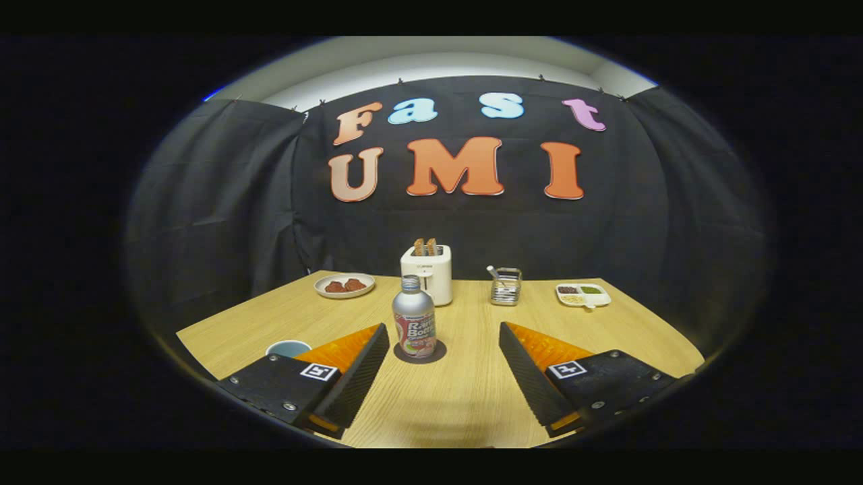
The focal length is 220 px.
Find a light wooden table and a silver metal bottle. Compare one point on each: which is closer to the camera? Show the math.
Light wooden table: at (466, 398), depth ~ 24.7 cm
Silver metal bottle: at (414, 325), depth ~ 33.0 cm
Comparison: 24.7 < 33.0
Answer: light wooden table
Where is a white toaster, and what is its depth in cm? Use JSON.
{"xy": [428, 274], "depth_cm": 58.5}
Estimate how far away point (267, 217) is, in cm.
83.9
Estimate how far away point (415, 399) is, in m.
0.24
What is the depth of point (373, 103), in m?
0.81
